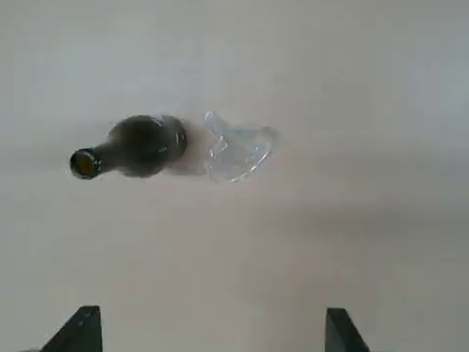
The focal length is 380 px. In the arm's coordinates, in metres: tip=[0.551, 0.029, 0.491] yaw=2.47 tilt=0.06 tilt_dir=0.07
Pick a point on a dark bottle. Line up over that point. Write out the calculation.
Dark bottle: at (130, 148)
Spot straight below the gripper: (248, 171)
Offset right in the picture: about -0.135 m
Offset up in the picture: about 0.050 m
Picture right, in the arm's axes = (cos(yaw), sin(yaw)) = (cos(2.47), sin(2.47)) = (-0.783, 0.622)
Picture up, in the arm's axes = (-sin(yaw), cos(yaw)) = (-0.622, -0.783)
Move = offset right * picture right + offset up * picture up = -0.135 * (-0.783, 0.622) + 0.050 * (-0.622, -0.783) = (0.075, -0.123) m
New position = tip + move = (0.551, 0.029) + (0.075, -0.123) = (0.626, -0.094) m
Distance to move = sqrt(0.075^2 + (-0.123)^2) = 0.144 m
Lined up already (within 0.02 m)? 0.144 >= 0.02, so no
